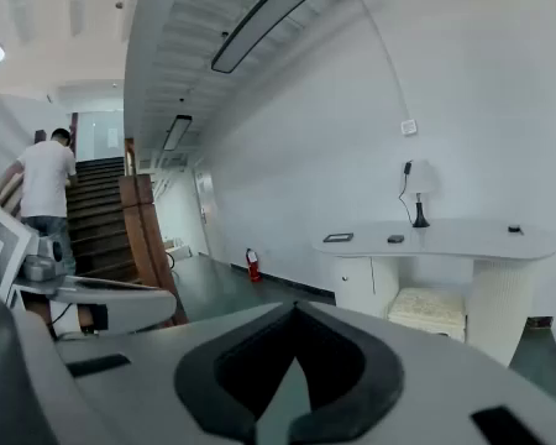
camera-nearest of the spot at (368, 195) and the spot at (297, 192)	the spot at (368, 195)
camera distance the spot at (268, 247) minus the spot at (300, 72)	0.92m
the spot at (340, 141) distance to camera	1.30m
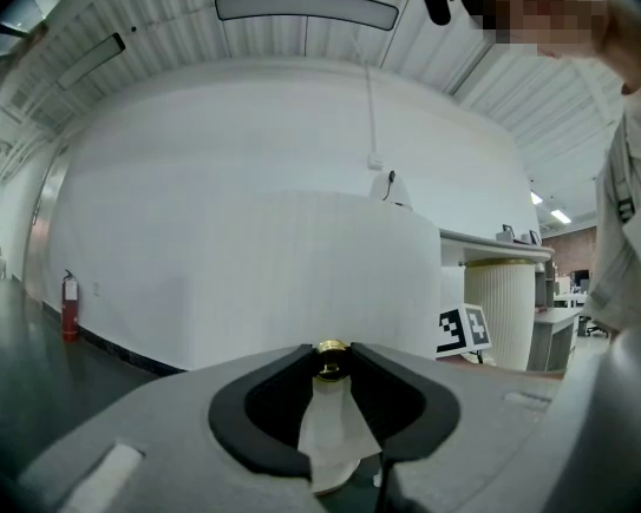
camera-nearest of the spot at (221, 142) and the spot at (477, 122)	the spot at (221, 142)
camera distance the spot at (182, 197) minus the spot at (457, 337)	0.68m
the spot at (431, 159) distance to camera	1.03m
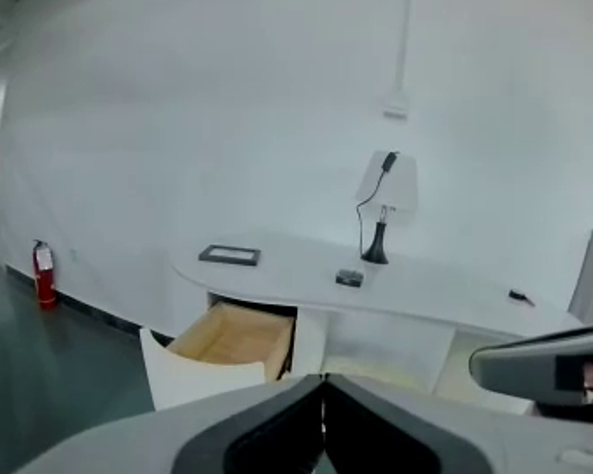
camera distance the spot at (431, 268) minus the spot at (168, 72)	-0.25m
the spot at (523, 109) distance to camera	0.80m
